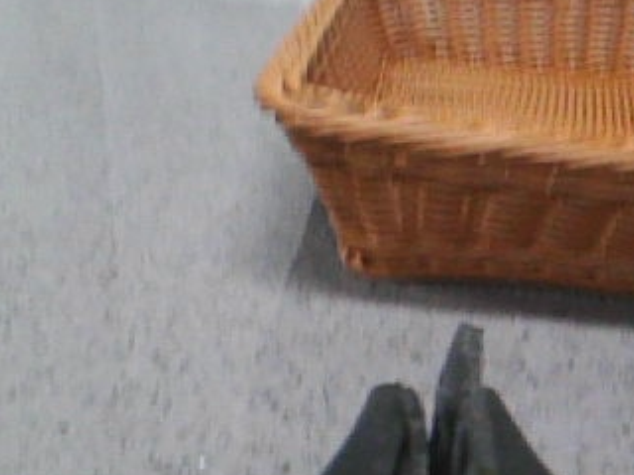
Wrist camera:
**Question:** Less than 0.16 meters between the lens and the point at (369, 315)? Yes or no?
**Answer:** no

**Question:** What's the z-distance of the brown wicker basket near (601, 141) from the camera? Answer in m. Number only.
**Answer:** 0.288

**Question:** Who is nearer to the camera, the point at (244, 119) or the point at (149, 303)?
**Answer:** point at (149, 303)

